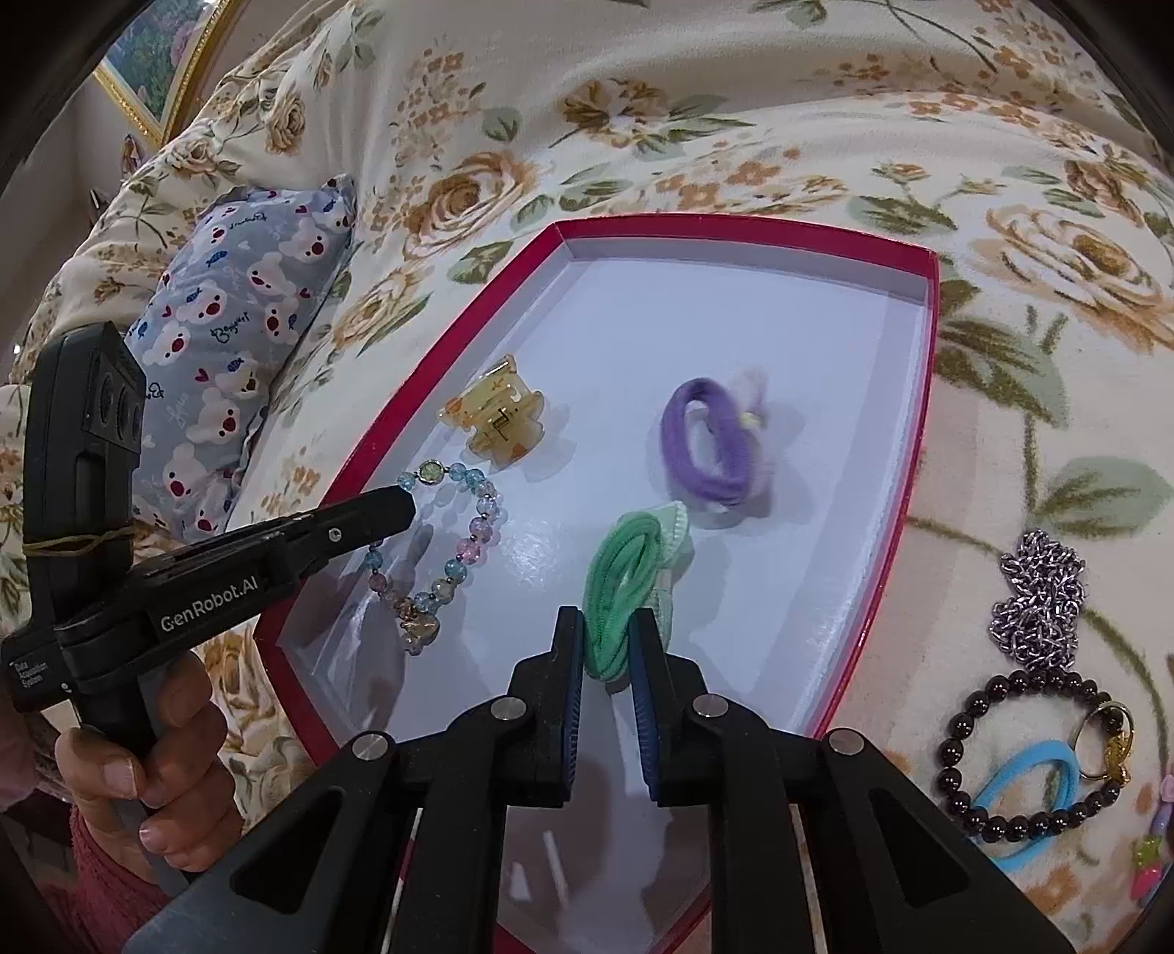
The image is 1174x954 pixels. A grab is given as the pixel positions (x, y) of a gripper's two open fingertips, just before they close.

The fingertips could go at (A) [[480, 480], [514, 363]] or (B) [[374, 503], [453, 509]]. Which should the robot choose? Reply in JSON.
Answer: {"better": "A", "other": "misses"}

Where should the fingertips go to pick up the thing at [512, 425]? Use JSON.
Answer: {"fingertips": [[445, 438], [544, 433]]}

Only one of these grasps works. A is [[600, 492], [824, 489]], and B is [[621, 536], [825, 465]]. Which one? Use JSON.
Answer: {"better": "A", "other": "blocked"}

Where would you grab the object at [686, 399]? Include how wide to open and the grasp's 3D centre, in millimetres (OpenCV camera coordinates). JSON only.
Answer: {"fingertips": [[637, 473], [776, 432]], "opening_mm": 50, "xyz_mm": [38, -17, 149]}

